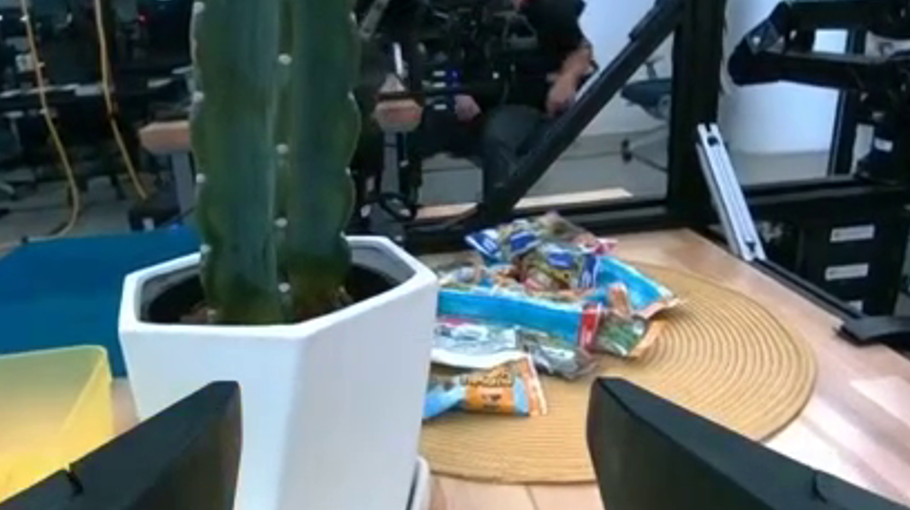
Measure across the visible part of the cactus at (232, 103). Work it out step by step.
Physical span: about 3.0 cm
Opposite edges: (194, 103), (272, 103)
Span in pixels = 272 - 194 = 78 px
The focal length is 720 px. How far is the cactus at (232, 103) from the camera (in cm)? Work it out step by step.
Distance = focal length * physical span / span in pixels = 720 * 3.0 / 78 = 27.7 cm
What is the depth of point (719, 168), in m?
0.725
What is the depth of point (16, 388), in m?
0.464
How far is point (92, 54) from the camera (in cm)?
429.5
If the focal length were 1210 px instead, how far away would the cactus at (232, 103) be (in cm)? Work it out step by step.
Distance = focal length * physical span / span in pixels = 1210 * 3.0 / 78 = 46.5 cm
